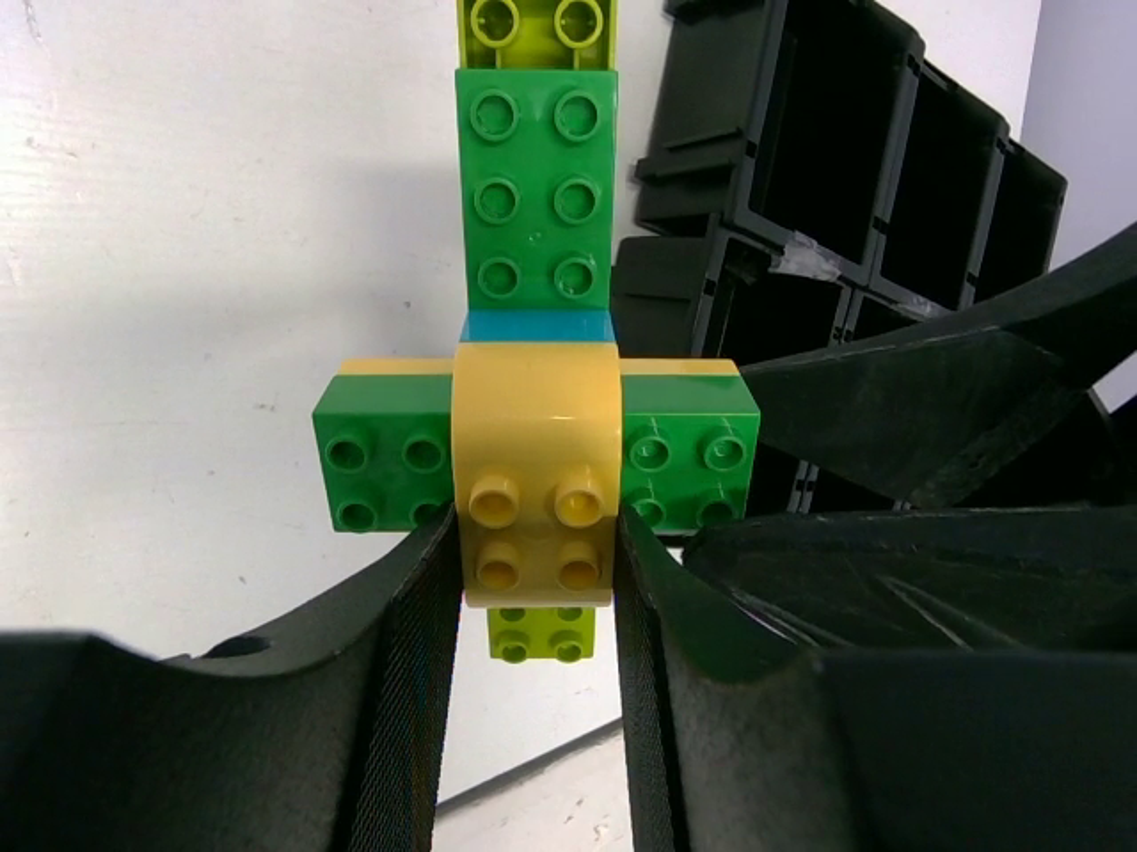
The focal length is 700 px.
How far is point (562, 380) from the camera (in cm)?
13.1
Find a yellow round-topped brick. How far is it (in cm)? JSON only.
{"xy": [537, 465], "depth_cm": 13.0}
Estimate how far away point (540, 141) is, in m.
0.135
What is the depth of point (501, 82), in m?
0.129
